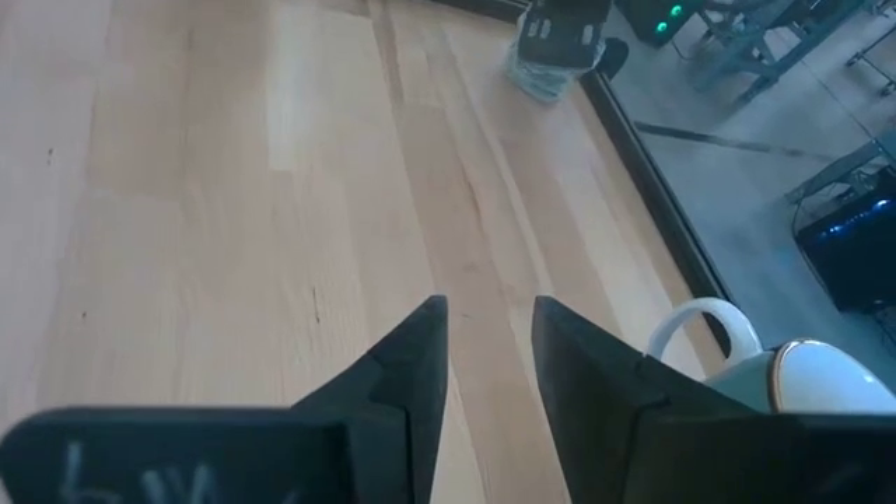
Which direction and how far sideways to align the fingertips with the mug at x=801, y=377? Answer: Right by 5.6 in.
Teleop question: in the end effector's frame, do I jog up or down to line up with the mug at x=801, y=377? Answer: Down.
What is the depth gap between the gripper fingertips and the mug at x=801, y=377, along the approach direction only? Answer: Roughly 2.6 in.
